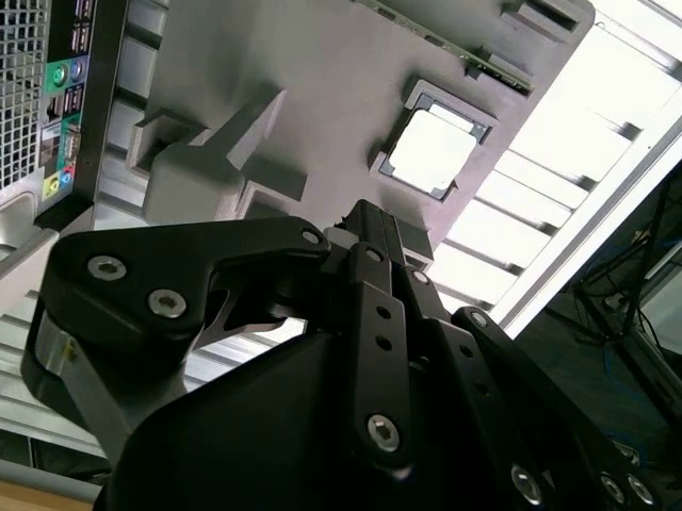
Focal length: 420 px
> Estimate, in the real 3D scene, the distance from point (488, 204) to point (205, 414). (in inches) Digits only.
10.8
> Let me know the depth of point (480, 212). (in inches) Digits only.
11.9
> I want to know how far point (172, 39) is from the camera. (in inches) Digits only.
9.7
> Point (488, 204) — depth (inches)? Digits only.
11.8
